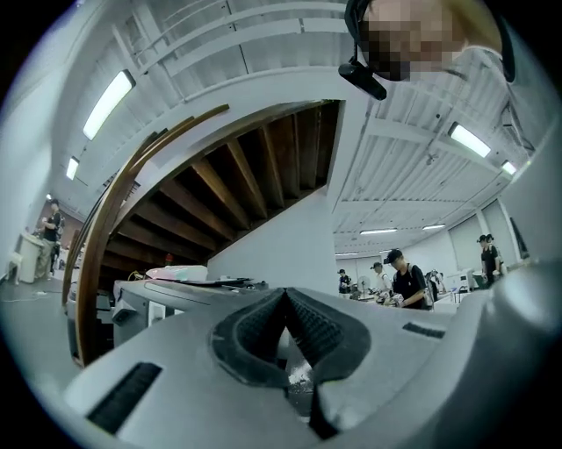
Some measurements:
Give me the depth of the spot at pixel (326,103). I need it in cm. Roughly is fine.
I'd say 85 centimetres.

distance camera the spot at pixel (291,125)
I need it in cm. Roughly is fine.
Somewhere near 94 centimetres.

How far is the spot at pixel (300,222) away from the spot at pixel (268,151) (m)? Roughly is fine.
I get 1.09 metres.

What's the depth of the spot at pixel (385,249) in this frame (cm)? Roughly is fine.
Approximately 500 centimetres.

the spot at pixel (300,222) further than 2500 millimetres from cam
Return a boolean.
False

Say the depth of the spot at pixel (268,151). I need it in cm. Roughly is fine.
101 centimetres or so.

